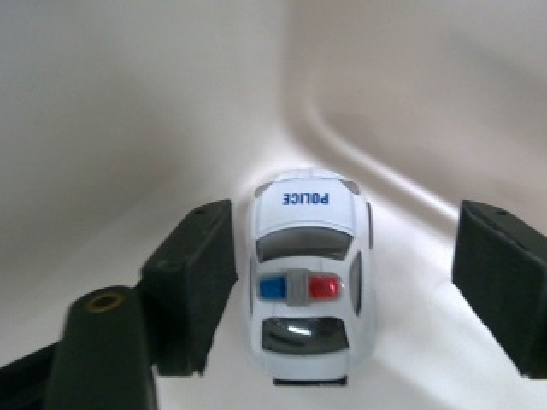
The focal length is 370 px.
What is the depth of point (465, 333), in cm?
13.3
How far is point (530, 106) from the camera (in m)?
0.14
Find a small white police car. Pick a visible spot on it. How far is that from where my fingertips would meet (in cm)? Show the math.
Where the fingertips would meet: pixel (341, 226), depth ≈ 11.2 cm
Small white police car: pixel (308, 281), depth ≈ 10.1 cm
Forward = object depth - fingertip depth = 10.1 - 11.2 = -1.1 cm
Right of the fingertips ≈ -1.0 cm
Down from the fingertips ≈ 1.4 cm
Total distance = √(forward² + right² + down²) = √((-1.1)² + (-1.0)² + 1.4²) = 2.0 cm
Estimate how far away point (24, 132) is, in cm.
15.2
